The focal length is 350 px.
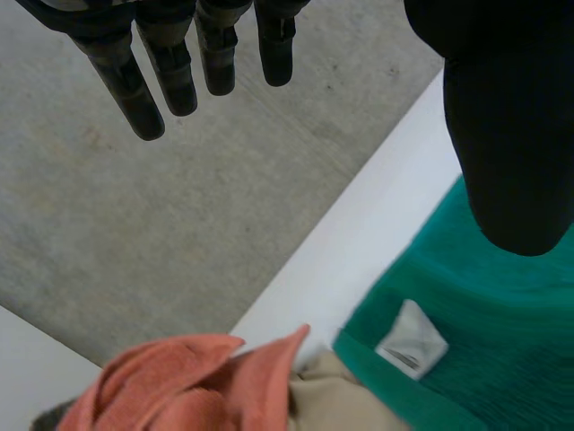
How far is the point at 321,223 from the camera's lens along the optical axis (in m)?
0.675

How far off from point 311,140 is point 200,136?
0.208m

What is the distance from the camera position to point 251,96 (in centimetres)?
64.6

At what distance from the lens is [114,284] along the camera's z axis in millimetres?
631

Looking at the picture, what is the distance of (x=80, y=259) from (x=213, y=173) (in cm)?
27.9

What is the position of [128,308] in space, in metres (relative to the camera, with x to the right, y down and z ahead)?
(-0.291, 0.164, 0.640)

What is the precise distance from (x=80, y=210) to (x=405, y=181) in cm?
53.9

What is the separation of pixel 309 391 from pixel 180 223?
46.1 centimetres

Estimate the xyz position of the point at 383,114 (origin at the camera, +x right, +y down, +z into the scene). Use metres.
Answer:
(0.190, -0.207, 0.700)

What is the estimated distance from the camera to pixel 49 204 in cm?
59.8

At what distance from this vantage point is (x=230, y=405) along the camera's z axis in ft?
0.943

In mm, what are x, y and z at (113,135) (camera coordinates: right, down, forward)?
(-302, -144, 606)

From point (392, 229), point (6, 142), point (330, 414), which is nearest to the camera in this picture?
point (330, 414)

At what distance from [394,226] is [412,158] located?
0.144 meters

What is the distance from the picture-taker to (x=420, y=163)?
48.2 centimetres

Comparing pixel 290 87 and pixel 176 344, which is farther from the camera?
pixel 290 87

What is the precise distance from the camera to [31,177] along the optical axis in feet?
1.929

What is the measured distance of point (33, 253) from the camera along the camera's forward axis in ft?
1.970

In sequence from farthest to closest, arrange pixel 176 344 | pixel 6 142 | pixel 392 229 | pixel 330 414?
pixel 6 142
pixel 392 229
pixel 176 344
pixel 330 414

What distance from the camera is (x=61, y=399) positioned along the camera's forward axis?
535 millimetres

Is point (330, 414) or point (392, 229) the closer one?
point (330, 414)

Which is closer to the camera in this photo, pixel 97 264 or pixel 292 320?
pixel 292 320

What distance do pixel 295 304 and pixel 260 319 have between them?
10.8cm
